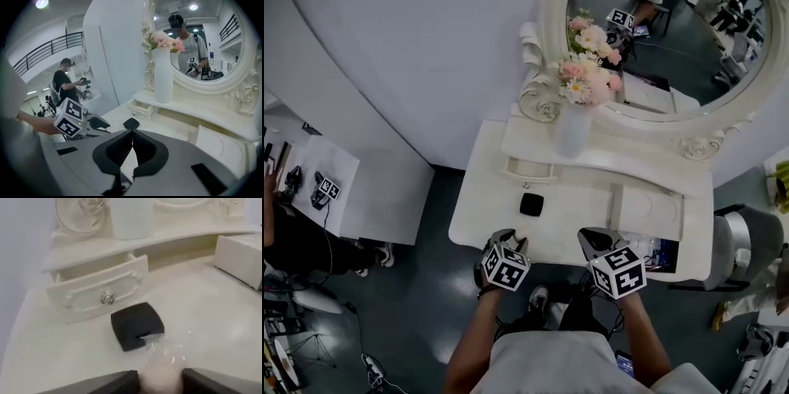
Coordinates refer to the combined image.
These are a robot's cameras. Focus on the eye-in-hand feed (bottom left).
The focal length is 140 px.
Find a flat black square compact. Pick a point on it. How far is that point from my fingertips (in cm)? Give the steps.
Where the fingertips would meet: at (161, 366), depth ≈ 11.0 cm
Flat black square compact: at (136, 325), depth ≈ 18.9 cm
Ahead = object depth - fingertip depth = 18.9 - 11.0 = 7.9 cm
Right of the fingertips ≈ -2.8 cm
Down from the fingertips ≈ -2.1 cm
Total distance = sqrt(ahead^2 + right^2 + down^2) = sqrt(7.9^2 + (-2.8)^2 + (-2.1)^2) = 8.6 cm
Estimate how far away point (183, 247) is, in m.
0.430
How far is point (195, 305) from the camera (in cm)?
24.4
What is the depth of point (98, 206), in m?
0.277
